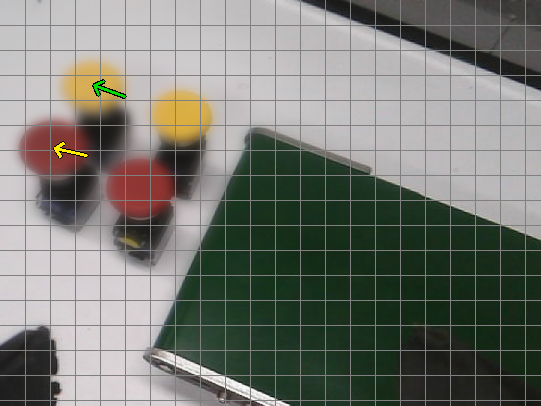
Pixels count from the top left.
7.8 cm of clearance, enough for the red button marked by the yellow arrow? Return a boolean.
true
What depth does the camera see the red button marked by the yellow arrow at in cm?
31.8
